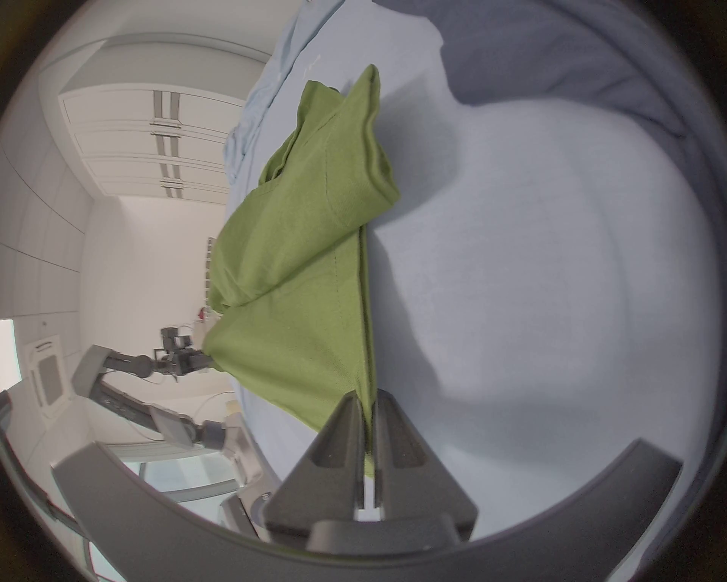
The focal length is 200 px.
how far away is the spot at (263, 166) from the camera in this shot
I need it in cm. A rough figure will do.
30 cm

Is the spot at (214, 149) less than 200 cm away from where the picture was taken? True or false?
true

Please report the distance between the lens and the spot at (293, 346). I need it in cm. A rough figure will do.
14 cm

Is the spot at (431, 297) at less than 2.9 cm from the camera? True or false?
false

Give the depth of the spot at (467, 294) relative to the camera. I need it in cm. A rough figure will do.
6 cm

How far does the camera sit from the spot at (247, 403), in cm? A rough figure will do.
36 cm

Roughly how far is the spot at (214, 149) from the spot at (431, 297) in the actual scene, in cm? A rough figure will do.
188 cm

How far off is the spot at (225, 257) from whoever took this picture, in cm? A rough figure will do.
21 cm

